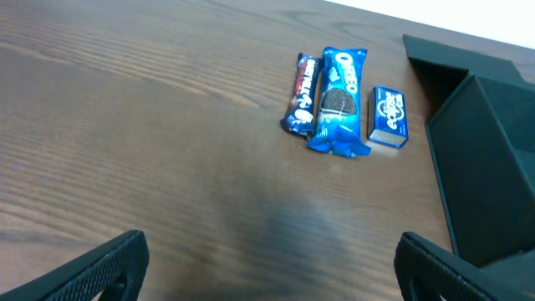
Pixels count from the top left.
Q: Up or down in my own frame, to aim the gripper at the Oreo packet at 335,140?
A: The gripper should go down.
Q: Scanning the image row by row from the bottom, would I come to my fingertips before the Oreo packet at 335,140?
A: Yep.
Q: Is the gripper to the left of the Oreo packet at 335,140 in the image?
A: yep
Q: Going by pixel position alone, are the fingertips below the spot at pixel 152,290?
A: Nope.
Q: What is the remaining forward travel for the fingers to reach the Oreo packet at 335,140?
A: 168 mm along the approach axis.
